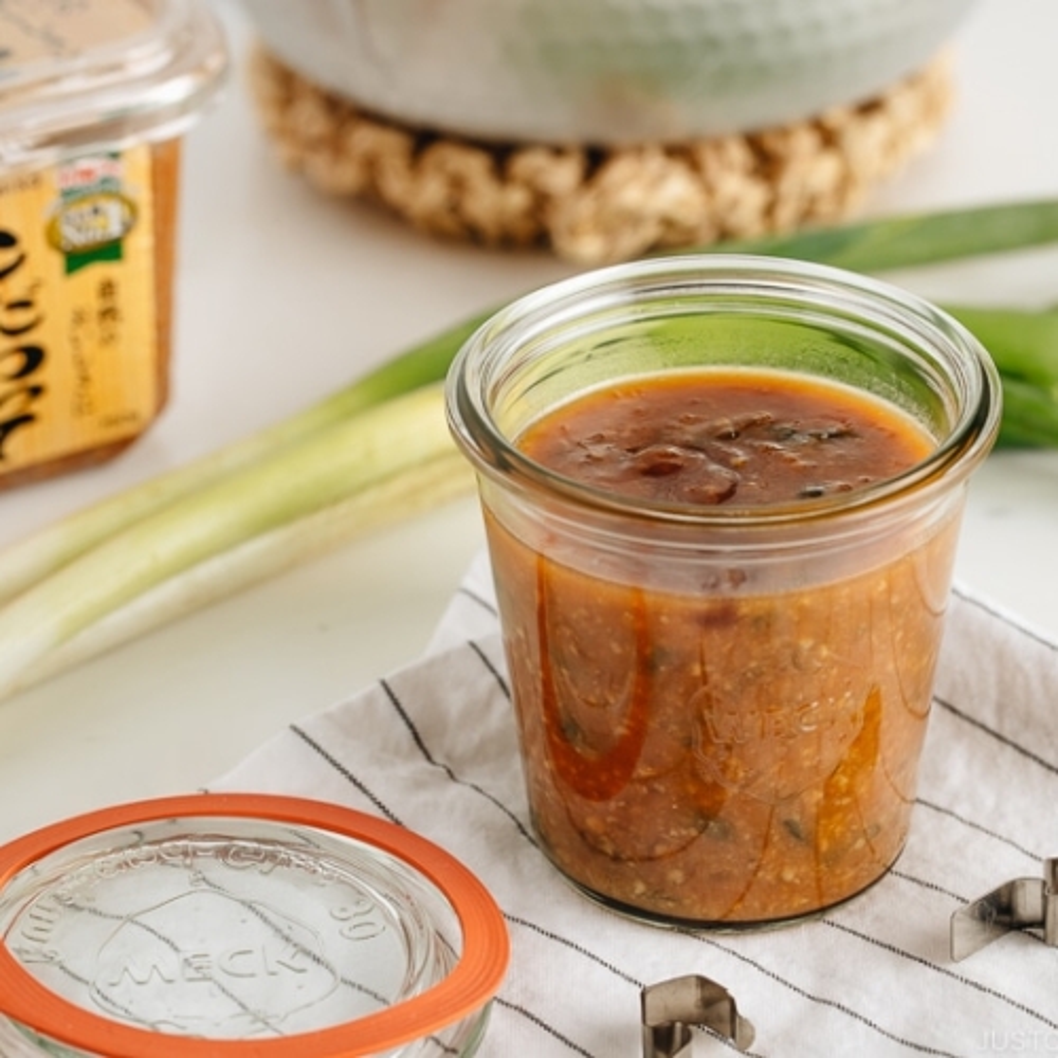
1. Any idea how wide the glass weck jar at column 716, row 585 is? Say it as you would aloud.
Seven centimetres.
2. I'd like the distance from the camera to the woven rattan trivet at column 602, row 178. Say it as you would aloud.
Seventy-two centimetres.
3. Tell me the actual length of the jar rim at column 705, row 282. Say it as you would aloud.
Nine centimetres.
